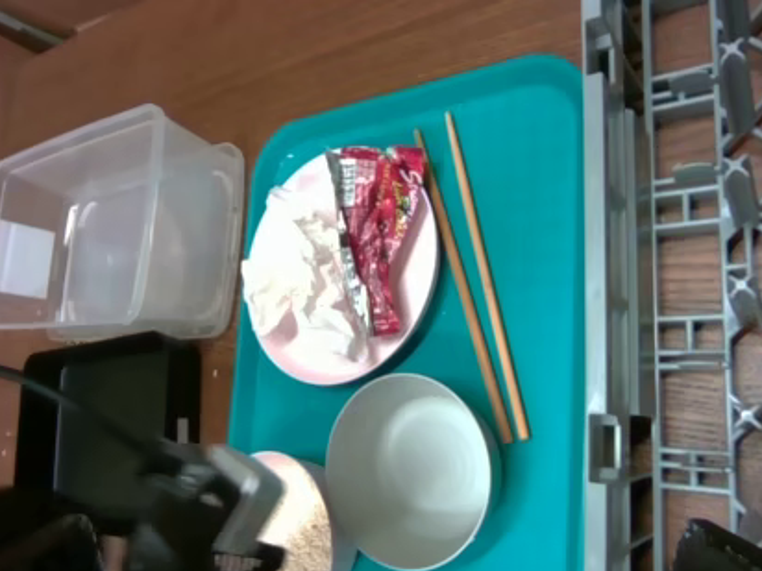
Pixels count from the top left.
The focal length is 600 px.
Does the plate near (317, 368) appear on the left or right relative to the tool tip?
left

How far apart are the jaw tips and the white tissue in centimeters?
40.4

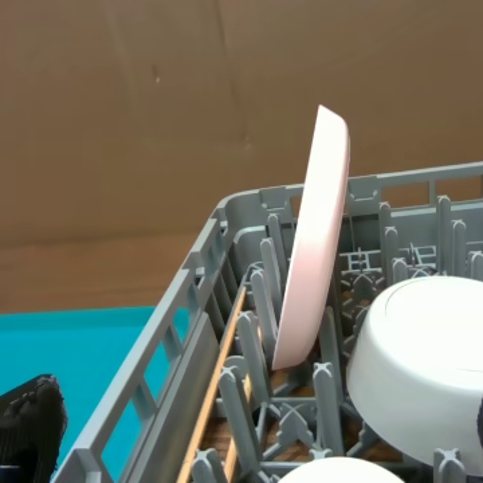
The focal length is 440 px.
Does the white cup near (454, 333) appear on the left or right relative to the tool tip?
right

